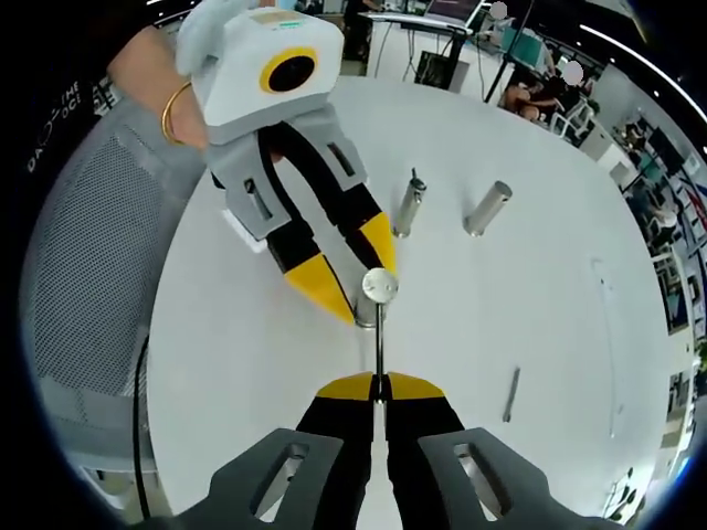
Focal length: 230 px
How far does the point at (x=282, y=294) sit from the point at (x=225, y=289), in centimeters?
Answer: Roughly 5.4 cm in a straight line.
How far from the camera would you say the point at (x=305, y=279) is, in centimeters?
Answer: 11.9 cm.
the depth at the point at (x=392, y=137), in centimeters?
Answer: Looks like 28.6 cm.
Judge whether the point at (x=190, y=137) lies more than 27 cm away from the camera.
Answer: no
